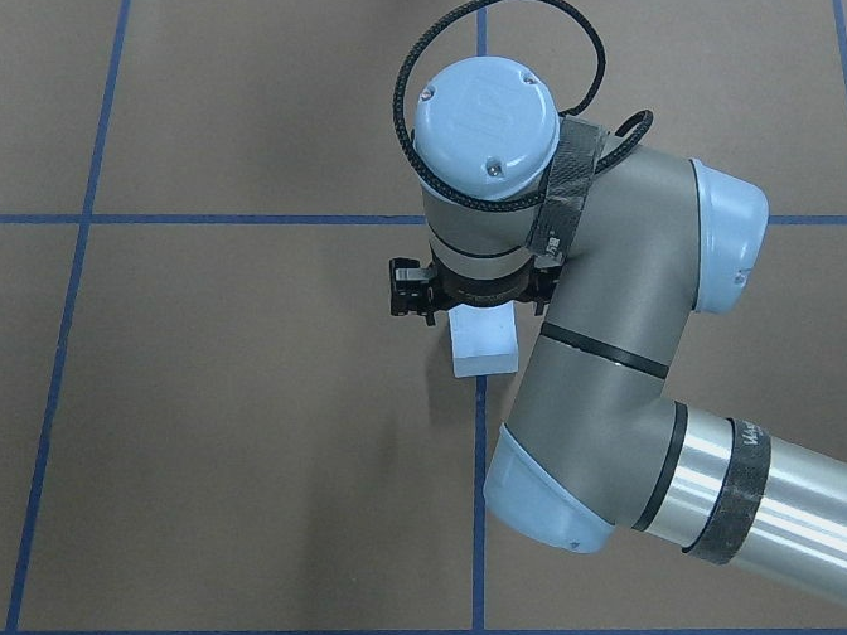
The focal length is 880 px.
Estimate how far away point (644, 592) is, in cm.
77.0
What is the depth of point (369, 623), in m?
0.762
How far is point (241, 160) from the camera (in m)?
0.925
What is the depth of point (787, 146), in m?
0.936
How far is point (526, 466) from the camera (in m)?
0.466
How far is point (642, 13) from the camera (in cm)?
99.1
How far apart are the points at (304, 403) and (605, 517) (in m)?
0.432
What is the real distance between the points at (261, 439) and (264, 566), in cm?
11.6
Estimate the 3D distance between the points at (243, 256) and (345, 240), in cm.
10.3
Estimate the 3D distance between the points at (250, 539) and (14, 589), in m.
0.202
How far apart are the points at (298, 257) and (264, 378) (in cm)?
12.9
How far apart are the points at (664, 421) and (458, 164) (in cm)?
17.2
